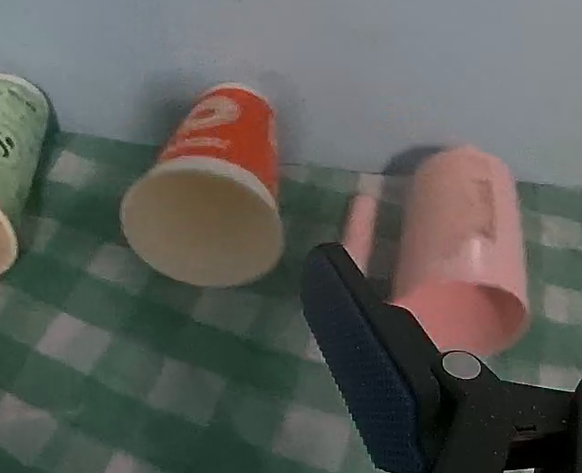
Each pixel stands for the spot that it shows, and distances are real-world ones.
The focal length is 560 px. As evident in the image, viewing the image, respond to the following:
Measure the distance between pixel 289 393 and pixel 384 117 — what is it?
17.8 centimetres

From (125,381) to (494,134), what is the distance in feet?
0.89

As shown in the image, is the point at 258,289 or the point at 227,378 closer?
the point at 227,378

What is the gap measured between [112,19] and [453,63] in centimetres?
21.4

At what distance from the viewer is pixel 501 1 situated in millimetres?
280

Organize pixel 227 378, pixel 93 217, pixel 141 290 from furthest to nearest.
pixel 93 217 → pixel 141 290 → pixel 227 378

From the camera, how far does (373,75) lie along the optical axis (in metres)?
0.33

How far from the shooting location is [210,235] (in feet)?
1.00

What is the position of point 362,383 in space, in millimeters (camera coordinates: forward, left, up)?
(97, -14, -26)

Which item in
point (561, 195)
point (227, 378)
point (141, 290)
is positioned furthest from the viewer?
point (561, 195)

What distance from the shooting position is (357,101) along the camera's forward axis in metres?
0.35

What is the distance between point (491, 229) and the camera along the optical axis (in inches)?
10.56

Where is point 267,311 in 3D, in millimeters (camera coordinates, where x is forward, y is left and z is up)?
(317, 12, -42)

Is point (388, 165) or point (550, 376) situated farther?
point (388, 165)

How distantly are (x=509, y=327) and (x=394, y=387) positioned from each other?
0.22m

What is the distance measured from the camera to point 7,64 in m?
0.35

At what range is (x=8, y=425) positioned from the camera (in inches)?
10.14

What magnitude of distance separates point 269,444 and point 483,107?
231 millimetres

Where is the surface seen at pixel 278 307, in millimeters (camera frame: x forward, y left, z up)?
(319, 6, -40)

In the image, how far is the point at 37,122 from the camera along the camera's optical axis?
0.34 m

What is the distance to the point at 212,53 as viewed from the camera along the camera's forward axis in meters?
0.33

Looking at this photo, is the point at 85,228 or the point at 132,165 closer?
the point at 85,228

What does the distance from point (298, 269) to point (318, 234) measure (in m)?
0.03
